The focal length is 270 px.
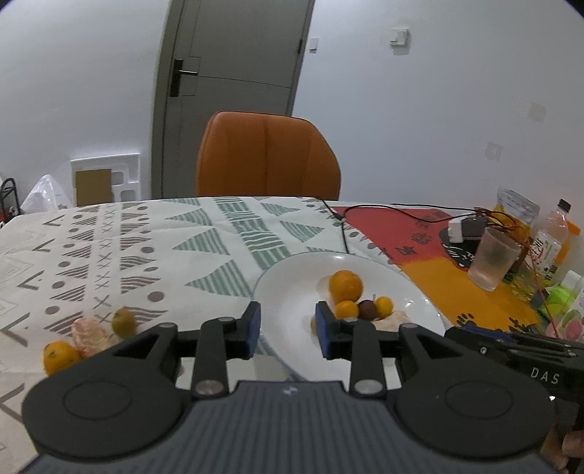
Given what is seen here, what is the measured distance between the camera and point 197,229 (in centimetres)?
40.1

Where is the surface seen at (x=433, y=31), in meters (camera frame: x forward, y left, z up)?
(0.684, -0.545, 0.804)

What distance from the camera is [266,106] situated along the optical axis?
1.603 m

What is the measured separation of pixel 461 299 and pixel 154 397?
463 mm

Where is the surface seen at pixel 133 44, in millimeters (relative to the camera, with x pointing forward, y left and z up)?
(1025, 883, 1121)

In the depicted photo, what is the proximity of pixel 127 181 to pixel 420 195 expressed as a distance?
157.5cm

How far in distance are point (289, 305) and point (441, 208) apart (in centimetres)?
77.5

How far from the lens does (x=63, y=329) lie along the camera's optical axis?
189mm

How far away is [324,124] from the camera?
1411 mm

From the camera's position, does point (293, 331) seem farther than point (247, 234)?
No

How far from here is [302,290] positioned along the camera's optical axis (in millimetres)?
309

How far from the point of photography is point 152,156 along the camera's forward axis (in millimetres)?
1447

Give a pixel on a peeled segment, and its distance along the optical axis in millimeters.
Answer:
(89, 334), 187 millimeters

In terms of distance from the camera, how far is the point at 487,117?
61.6 centimetres

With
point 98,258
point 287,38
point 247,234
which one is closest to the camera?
point 98,258

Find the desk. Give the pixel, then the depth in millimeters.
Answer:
(146,248), 336 millimeters

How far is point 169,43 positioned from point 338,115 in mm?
1064

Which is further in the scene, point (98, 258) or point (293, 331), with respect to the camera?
point (98, 258)

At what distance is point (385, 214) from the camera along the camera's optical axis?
25.37 inches
